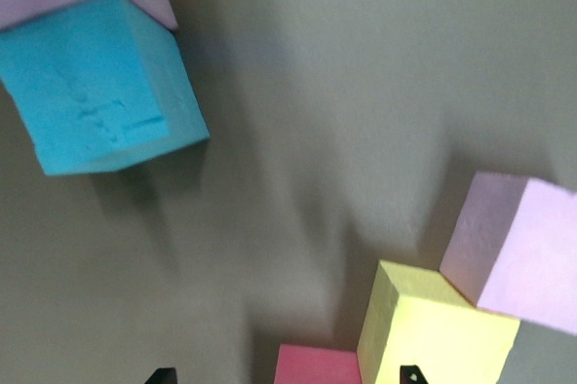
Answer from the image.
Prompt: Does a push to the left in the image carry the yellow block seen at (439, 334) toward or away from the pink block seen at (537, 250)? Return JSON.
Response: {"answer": "away from"}

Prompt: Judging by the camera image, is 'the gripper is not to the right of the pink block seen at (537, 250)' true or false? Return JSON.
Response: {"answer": "true"}

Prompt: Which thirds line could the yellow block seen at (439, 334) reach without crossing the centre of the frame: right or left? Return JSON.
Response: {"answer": "right"}

